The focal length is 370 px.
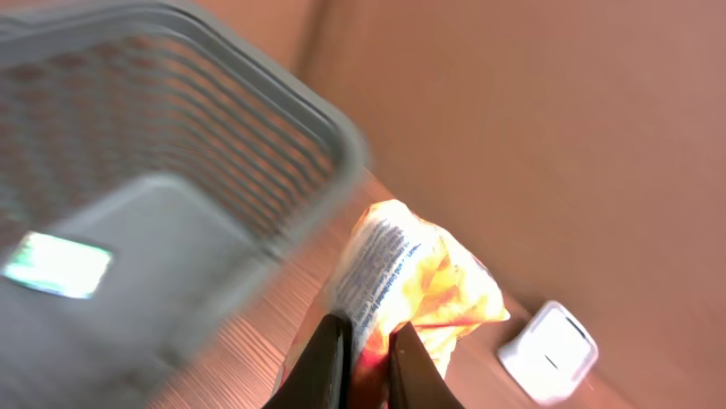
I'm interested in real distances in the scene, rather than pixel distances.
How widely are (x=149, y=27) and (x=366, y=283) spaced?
0.400 metres

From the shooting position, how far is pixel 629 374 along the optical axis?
646mm

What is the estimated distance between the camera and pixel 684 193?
1.543ft

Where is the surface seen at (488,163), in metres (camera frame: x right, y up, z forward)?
(0.206, 0.071, 0.616)

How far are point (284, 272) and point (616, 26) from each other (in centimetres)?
54.0

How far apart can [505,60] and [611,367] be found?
57.4 cm

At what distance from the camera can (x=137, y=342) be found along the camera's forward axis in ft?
1.341

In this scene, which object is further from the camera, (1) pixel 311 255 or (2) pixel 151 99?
(1) pixel 311 255

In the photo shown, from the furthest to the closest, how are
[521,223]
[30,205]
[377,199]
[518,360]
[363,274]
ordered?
1. [377,199]
2. [521,223]
3. [518,360]
4. [30,205]
5. [363,274]

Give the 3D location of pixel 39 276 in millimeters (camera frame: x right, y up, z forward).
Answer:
(-352, -76, 394)

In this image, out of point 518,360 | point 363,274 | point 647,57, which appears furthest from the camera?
point 518,360

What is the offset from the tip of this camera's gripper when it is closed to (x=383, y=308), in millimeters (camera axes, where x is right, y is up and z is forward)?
(5, 11, -15)

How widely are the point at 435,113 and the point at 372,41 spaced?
0.538 feet

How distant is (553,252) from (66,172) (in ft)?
2.279

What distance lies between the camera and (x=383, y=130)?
70.8cm

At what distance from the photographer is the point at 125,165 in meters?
0.472

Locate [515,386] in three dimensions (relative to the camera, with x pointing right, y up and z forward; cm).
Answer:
(24.8, -29.8, 60.3)

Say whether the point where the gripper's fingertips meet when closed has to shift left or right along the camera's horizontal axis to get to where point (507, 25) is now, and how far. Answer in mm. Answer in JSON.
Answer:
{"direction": "right", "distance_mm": 197}

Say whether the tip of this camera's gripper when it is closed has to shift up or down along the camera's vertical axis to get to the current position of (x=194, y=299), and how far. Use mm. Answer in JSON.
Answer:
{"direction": "down", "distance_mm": 83}

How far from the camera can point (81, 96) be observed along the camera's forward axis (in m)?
0.358

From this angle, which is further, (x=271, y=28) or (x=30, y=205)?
(x=271, y=28)

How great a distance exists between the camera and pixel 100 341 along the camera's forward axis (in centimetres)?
39.5

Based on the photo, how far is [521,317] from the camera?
695 mm

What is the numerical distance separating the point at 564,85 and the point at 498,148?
13.2 cm

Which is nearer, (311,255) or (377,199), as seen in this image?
(311,255)

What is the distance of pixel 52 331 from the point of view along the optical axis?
384mm

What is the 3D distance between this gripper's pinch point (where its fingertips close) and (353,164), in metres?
0.259
